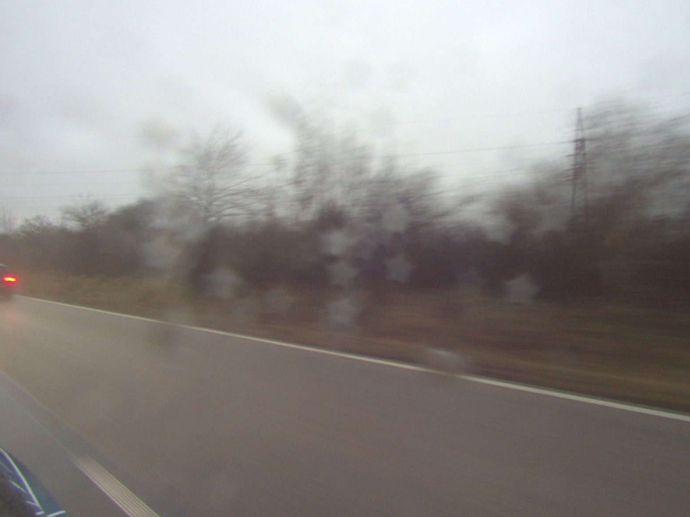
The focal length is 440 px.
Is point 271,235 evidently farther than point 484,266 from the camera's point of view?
Yes

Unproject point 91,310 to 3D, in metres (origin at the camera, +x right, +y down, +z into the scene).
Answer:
(-8.41, 1.69, 15.19)

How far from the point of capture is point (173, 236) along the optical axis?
80.4ft

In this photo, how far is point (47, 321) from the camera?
1218 cm

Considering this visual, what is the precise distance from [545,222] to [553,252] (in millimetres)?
795

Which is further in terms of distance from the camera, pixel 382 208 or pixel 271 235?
pixel 271 235

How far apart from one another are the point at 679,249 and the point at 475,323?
4.12 metres

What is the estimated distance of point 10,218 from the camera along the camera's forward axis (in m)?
50.8

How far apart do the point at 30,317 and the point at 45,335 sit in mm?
4971

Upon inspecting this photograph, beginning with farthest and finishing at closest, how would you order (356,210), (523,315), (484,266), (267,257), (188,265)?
(188,265) > (267,257) > (356,210) > (484,266) > (523,315)

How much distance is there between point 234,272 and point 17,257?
40451mm

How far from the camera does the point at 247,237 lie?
55.8 ft

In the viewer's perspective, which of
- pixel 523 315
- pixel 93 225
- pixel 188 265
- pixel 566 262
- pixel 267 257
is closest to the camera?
pixel 523 315

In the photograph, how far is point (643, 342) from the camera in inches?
272

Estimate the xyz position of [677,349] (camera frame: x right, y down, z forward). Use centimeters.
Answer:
(513, 137, 650)

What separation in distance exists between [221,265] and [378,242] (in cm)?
810

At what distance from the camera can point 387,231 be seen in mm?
14396

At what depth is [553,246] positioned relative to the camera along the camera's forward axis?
31.0 ft

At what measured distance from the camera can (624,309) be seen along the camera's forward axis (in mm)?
7586

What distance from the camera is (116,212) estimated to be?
33.9 metres

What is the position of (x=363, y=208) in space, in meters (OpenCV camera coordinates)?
(0.62, -1.57, 14.27)

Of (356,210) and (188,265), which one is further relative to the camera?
(188,265)

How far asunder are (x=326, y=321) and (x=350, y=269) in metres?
2.49
